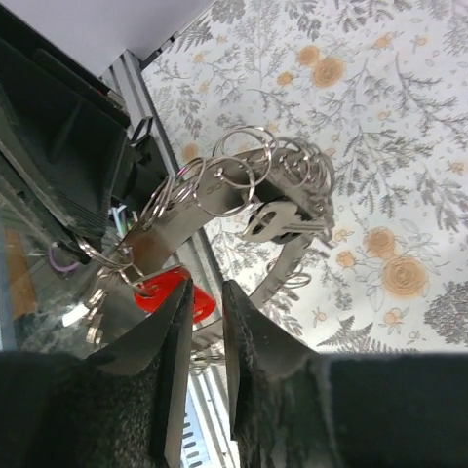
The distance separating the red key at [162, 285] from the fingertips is 0.8 inches.
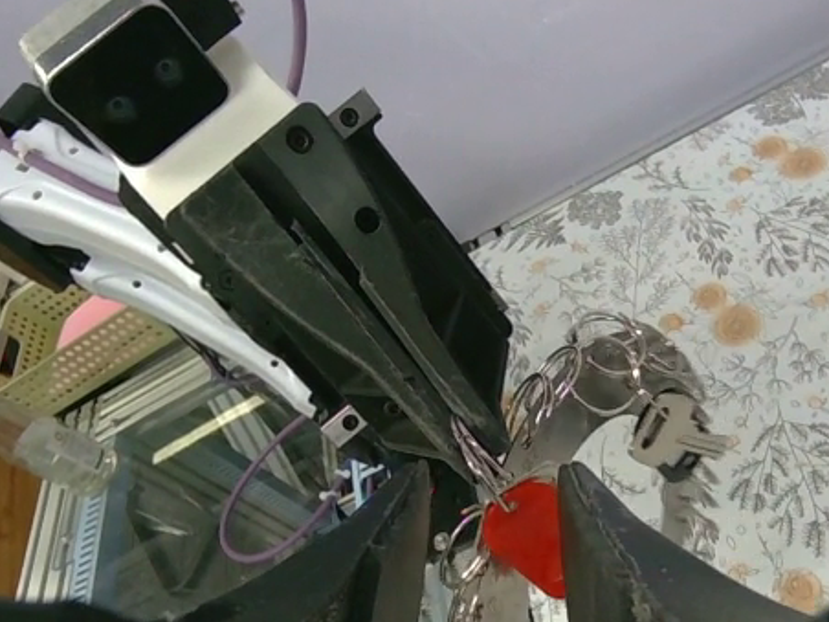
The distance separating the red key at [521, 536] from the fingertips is 1.3 inches.
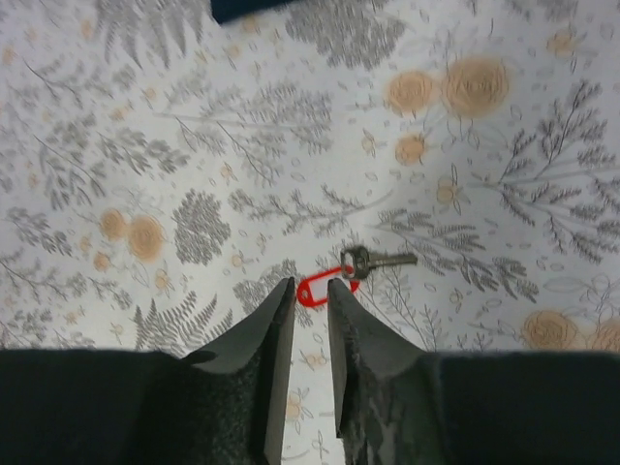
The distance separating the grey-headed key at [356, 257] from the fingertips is 4.8 inches.
